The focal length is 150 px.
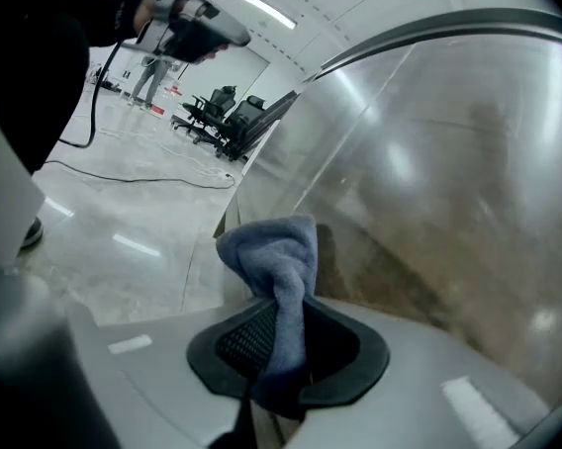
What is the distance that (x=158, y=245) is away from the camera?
14.87 inches

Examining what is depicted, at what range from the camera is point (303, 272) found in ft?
0.337

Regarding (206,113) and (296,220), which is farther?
(206,113)

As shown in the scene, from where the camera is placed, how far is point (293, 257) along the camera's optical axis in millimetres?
108

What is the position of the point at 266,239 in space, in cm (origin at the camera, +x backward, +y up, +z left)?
(-12.0, -1.2, 1.2)

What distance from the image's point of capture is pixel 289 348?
0.269 ft

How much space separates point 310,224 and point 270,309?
0.069 m

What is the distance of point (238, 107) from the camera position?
1967 millimetres

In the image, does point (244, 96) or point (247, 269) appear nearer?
point (247, 269)

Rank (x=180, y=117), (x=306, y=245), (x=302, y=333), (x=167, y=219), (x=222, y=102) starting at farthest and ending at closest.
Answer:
(x=180, y=117), (x=222, y=102), (x=167, y=219), (x=306, y=245), (x=302, y=333)

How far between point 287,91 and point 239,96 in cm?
112.7

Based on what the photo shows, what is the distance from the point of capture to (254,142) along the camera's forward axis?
240.6 cm

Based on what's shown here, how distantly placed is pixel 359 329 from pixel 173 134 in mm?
2326

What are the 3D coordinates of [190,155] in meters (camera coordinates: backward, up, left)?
(-1.197, 0.627, 0.840)

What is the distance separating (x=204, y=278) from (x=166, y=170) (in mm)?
729

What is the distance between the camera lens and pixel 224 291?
0.401 m

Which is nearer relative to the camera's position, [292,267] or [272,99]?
[292,267]

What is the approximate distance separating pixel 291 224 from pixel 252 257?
40mm

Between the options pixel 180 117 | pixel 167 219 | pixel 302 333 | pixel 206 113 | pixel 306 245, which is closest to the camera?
pixel 302 333

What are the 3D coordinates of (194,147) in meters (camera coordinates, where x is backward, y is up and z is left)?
(-1.516, 0.892, 1.026)

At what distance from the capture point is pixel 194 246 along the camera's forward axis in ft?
1.535

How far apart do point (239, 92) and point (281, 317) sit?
417.8 centimetres

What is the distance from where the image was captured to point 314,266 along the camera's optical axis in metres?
0.107
